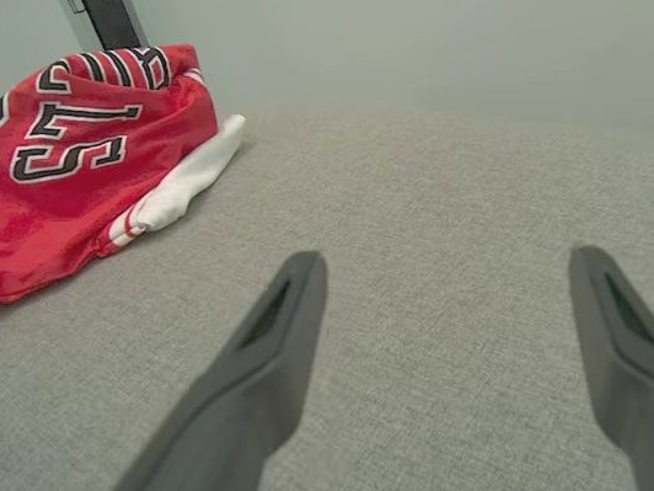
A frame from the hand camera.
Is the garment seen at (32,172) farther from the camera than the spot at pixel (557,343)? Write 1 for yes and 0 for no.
1

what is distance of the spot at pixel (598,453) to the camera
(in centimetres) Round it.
19cm

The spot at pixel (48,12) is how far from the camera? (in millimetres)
891mm

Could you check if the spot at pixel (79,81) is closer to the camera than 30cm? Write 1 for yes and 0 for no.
0

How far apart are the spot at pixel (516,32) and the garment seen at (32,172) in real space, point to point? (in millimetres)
562mm

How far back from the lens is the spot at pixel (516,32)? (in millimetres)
714mm

